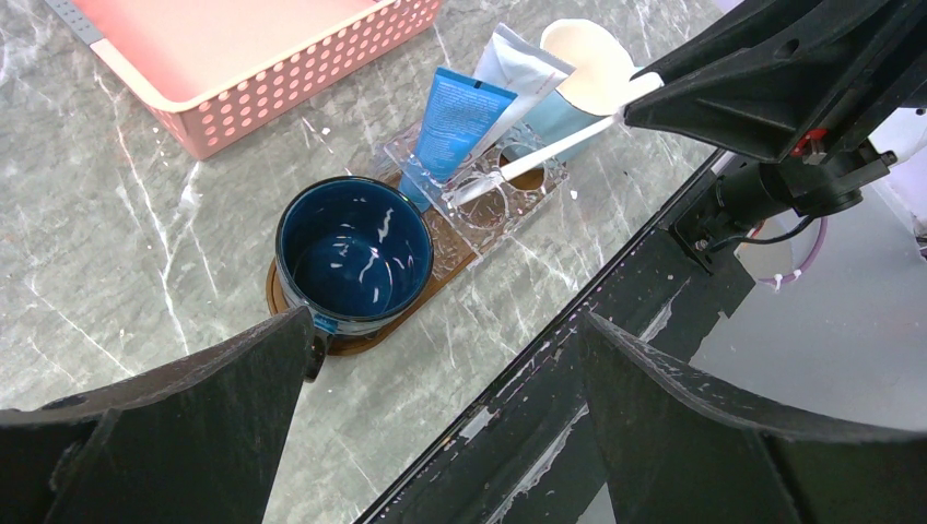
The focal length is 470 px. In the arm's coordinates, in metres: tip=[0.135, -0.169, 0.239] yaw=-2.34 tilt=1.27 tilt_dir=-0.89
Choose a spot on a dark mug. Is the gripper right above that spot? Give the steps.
Dark mug: pixel (355, 253)
Spot straight below the gripper: (349, 389)
Error right in the picture ≈ -0.010 m
Error up in the picture ≈ 0.091 m
Picture right, in the arm's axes = (cos(yaw), sin(yaw)) = (cos(-2.34), sin(-2.34)) = (-0.696, -0.718)
Picture up, in the arm's axes = (-sin(yaw), cos(yaw)) = (0.718, -0.696)
Move = error right · picture right + error up · picture up = -0.010 · (-0.696, -0.718) + 0.091 · (0.718, -0.696) = (0.072, -0.056) m
Target = tip + move = (0.135, -0.169) + (0.072, -0.056) = (0.207, -0.225) m
Length of the move = √(0.072² + (-0.056)²) = 0.091 m
Lined up (within 0.02 m)? 0.091 ≥ 0.02, so no
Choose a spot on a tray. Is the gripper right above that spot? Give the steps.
Tray: pixel (220, 60)
Spot straight below the gripper: (349, 389)
Error right in the picture ≈ -0.133 m
Error up in the picture ≈ 0.261 m
Picture right, in the arm's axes = (cos(yaw), sin(yaw)) = (cos(-2.34), sin(-2.34)) = (-0.696, -0.718)
Picture up, in the arm's axes = (-sin(yaw), cos(yaw)) = (0.718, -0.696)
Move = error right · picture right + error up · picture up = -0.133 · (-0.696, -0.718) + 0.261 · (0.718, -0.696) = (0.280, -0.086) m
Target = tip + move = (0.135, -0.169) + (0.280, -0.086) = (0.415, -0.255) m
Length of the move = √(0.280² + (-0.086)²) = 0.293 m
Lined up (within 0.02 m)? 0.293 ≥ 0.02, so no
